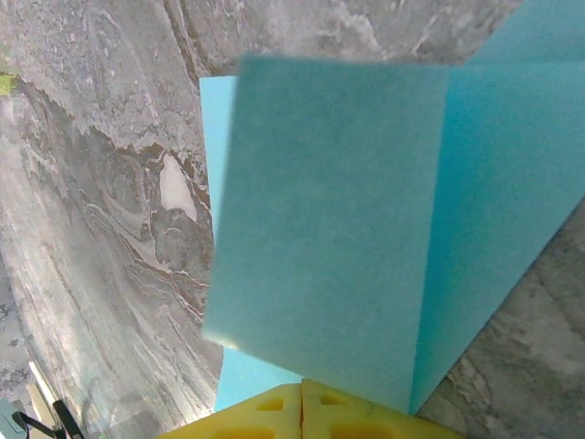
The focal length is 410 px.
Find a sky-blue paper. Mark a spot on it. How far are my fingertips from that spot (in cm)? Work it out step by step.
Where the fingertips would meet: at (304, 401), depth: about 9.3 cm
Sky-blue paper: at (527, 124), depth: about 4.8 cm
Ahead = object depth - fingertip depth = 4.8 - 9.3 = -4.5 cm
Right of the fingertips: about 2.6 cm
Down from the fingertips: about -5.0 cm
Total distance = sqrt(ahead^2 + right^2 + down^2) = sqrt((-4.5)^2 + 2.6^2 + (-5.0)^2) = 7.2 cm
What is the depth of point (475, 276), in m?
0.057
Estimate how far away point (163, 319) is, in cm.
15.4
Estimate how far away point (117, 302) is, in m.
0.194
